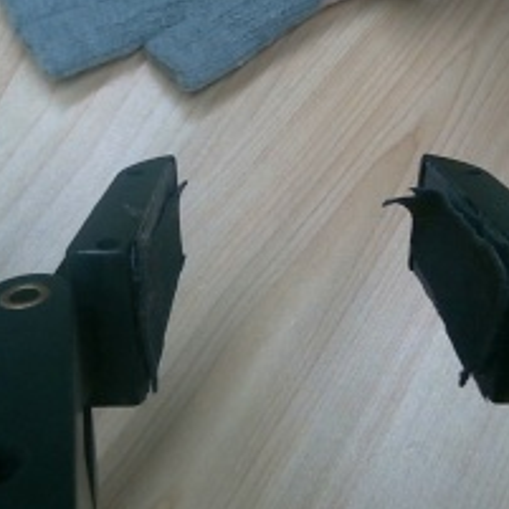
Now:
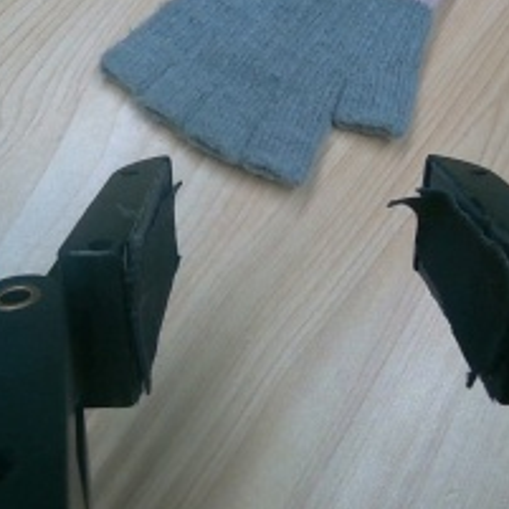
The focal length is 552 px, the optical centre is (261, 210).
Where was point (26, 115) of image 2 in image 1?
out of view
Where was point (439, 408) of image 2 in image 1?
[402, 359]
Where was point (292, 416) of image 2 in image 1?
[245, 367]
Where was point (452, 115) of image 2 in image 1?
[423, 58]
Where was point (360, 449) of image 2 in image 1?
[317, 401]
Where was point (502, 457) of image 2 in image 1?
[468, 408]
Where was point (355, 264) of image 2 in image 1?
[317, 212]
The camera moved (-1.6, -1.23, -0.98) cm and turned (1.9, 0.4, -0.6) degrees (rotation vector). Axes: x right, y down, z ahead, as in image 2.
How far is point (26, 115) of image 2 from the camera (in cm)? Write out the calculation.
Match in image 1: out of view, so can't triangulate
Estimated depth ≈ 20.6 cm
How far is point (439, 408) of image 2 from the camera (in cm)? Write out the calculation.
Match in image 1: (402, 359)
Lens distortion: small
Without the rotation = (402, 359) rotated by (-1.9, -0.4, 0.6) degrees = (398, 380)
Shift in x = 398 - 439 = -41 px
Pixels from centre = 398 - 261 = 137 px
Depth = (focal length · move right - pixels from centre · move ahead) / shift = (552 · (-1.6) - 137 · (-0.98)) / (-41) = (-883.2 - (-134.26)) / (-41) = -748.94 / (-41) = 18.3 cm
